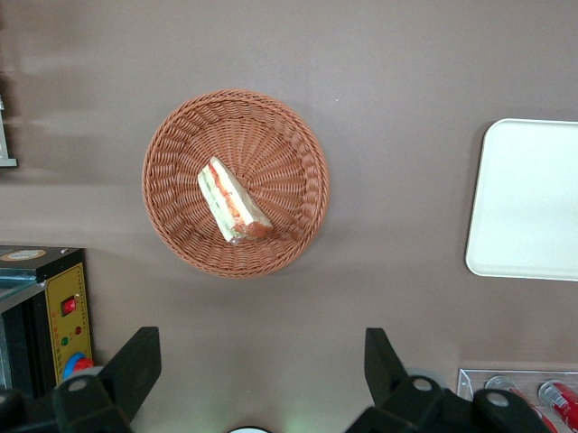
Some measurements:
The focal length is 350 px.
Question: Point to the sandwich.
Answer: (233, 201)

